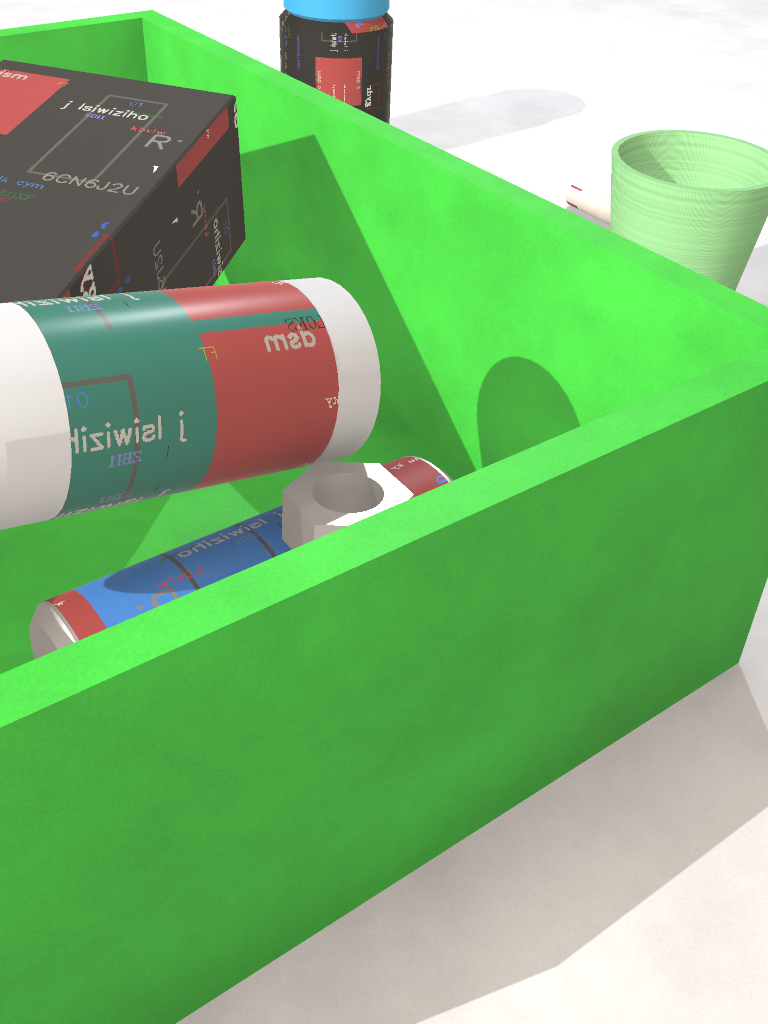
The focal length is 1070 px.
Find which of the cup at <690, 213> and pixel <266, 357> lies farther from the camera. The cup at <690, 213>, I'd say.
I need to know which of pixel <352, 659> and pixel <76, 178> is farther from the camera. Pixel <76, 178>, by depth.
Let me know whether pixel <358, 95> is farther from the camera than 13 inches. yes
is pixel <71, 625> further away than 6.8 inches from cam yes
